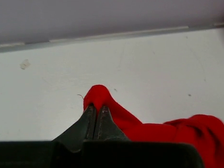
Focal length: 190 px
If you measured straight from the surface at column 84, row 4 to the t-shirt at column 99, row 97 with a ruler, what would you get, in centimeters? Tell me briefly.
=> Straight line: 40.0 cm.
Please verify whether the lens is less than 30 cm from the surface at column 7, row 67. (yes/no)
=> no
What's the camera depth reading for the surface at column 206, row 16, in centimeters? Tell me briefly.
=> Maybe 63.7 cm.
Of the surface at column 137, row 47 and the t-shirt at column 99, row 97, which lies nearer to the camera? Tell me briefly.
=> The t-shirt at column 99, row 97 sits closer.
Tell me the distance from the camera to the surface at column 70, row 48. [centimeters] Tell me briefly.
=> 56.4 cm or so.
